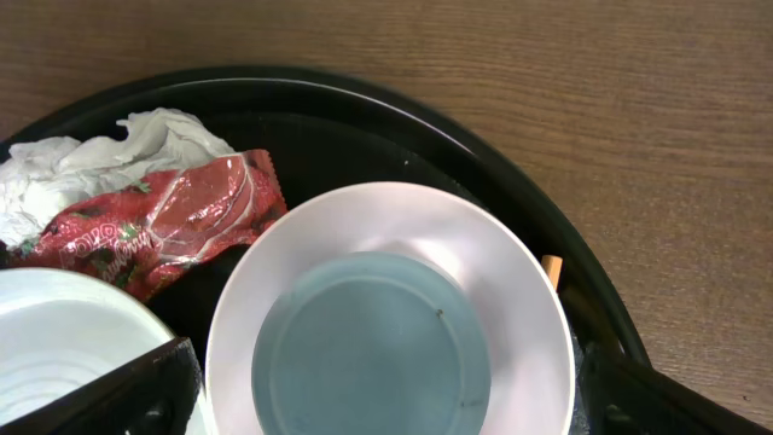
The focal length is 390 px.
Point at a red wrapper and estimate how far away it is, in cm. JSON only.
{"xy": [127, 237], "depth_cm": 18.3}
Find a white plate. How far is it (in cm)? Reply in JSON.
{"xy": [408, 219], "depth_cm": 14.3}
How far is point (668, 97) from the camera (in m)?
0.20
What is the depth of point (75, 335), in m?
0.18
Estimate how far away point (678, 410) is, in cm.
6.4
